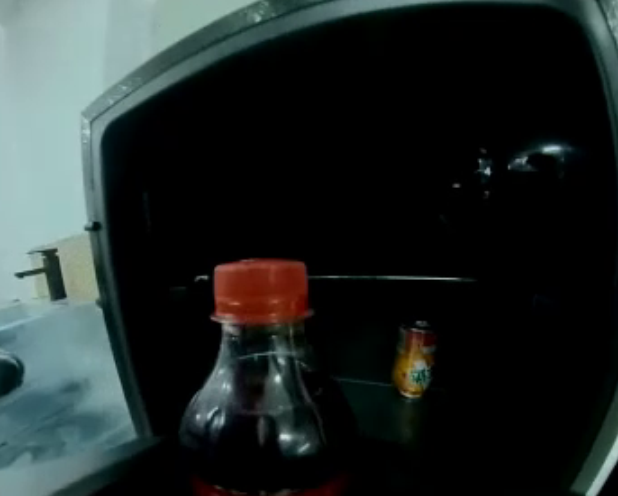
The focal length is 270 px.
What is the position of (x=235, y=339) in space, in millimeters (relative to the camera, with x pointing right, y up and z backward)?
(-21, -25, -71)

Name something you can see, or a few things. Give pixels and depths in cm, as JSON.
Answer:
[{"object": "orange can", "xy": [415, 361], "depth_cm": 34.8}, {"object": "dark soda bottle", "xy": [262, 451], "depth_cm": 5.5}]

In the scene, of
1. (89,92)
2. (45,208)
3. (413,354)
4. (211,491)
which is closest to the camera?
(211,491)

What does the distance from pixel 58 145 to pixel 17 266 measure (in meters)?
0.70

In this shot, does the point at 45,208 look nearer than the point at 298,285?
No

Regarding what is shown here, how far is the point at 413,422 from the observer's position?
0.993 feet

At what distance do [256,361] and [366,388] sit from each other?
38.9cm

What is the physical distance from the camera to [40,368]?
40.1cm

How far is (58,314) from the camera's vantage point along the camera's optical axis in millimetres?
477

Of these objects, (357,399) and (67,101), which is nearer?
(357,399)

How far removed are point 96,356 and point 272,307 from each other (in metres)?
0.78

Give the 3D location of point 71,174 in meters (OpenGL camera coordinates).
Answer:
(-0.749, 0.281, -0.700)

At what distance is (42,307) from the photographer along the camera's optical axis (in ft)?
1.82

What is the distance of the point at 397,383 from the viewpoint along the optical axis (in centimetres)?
36.7

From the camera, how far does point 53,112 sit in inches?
28.66

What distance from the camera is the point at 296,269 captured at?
7.6cm

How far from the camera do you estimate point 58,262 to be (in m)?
0.66

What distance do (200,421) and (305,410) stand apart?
0.03 m
